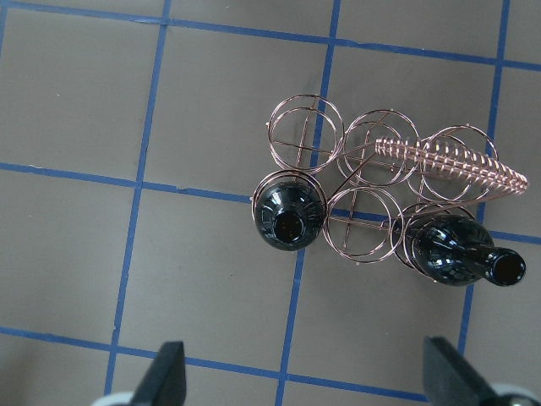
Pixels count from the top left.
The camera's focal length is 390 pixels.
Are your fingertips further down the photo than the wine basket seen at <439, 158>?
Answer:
yes
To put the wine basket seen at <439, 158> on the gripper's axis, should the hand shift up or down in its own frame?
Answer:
up
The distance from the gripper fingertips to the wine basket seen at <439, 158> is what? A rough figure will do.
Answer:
14 cm
